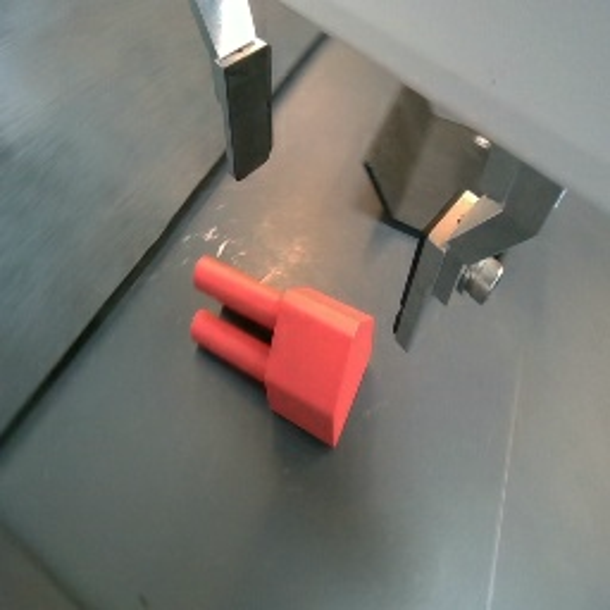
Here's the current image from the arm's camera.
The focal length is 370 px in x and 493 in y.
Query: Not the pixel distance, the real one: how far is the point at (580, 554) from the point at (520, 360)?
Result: 8.2 cm
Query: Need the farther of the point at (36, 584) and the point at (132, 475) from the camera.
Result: the point at (132, 475)
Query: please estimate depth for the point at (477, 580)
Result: 17.5 cm
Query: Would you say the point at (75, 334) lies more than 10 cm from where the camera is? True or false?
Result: true
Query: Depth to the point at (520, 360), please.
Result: 23.0 cm
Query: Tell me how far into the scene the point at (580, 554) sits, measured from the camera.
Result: 18.0 cm
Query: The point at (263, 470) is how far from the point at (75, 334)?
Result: 13.5 cm
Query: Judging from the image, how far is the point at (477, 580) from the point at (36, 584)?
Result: 20.2 cm
